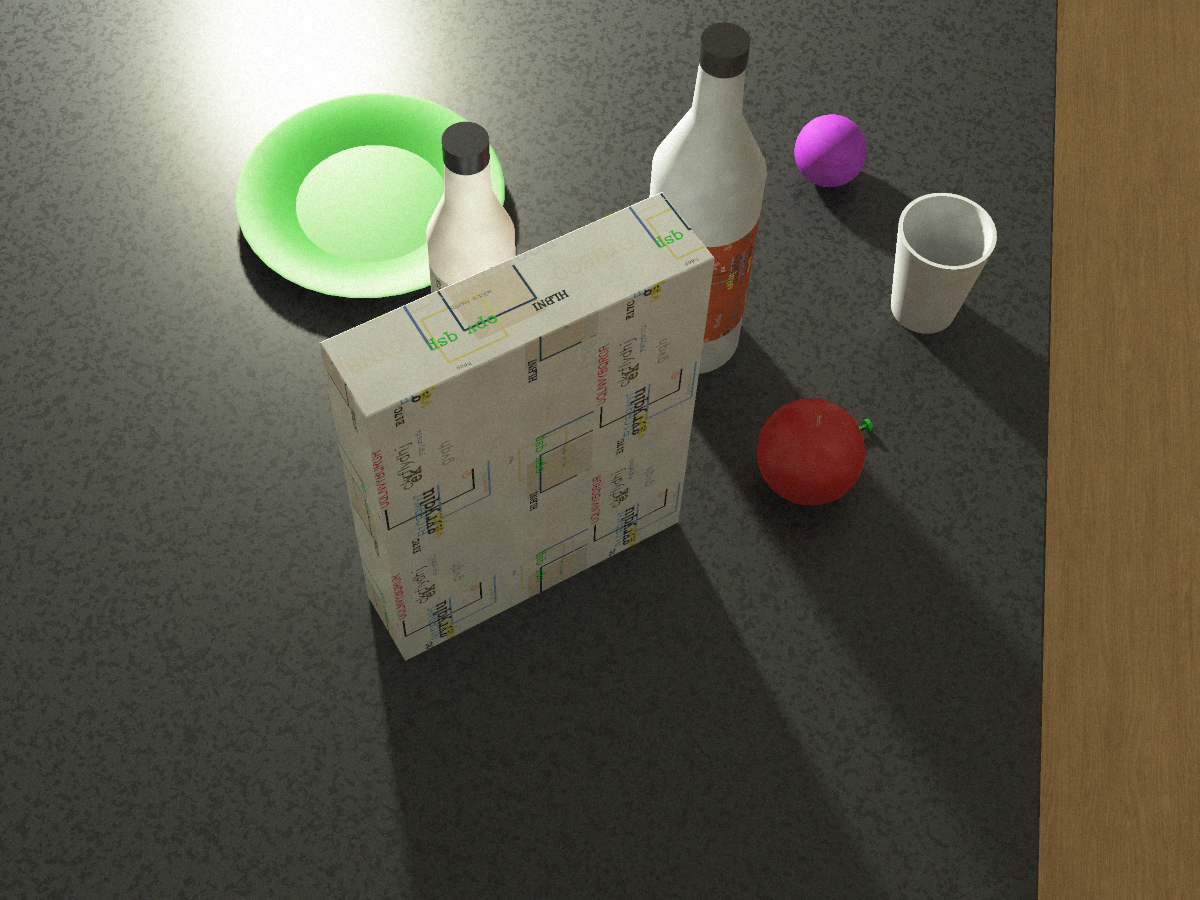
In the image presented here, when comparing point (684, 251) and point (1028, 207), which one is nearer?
point (684, 251)

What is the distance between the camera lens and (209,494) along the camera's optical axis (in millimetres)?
1186

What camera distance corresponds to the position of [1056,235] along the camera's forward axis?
2.324 metres

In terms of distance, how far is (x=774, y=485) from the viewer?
1.166 metres

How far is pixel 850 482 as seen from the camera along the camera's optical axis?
1.160 m

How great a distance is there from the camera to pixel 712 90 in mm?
1034

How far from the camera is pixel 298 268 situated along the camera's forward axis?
127.6cm

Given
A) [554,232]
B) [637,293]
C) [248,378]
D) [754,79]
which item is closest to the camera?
[637,293]

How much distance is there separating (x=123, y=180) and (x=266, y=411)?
0.255 metres

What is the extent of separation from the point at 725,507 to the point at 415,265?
0.307 metres

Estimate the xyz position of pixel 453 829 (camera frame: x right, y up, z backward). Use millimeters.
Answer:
(-92, -239, -1063)

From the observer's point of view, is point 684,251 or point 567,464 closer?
point 684,251

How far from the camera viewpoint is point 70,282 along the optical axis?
4.201ft

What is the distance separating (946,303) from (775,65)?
0.995 feet

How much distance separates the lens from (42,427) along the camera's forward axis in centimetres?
121.2

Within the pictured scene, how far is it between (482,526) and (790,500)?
0.248 meters

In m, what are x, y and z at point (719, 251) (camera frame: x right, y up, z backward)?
(0.080, 0.133, -1.130)
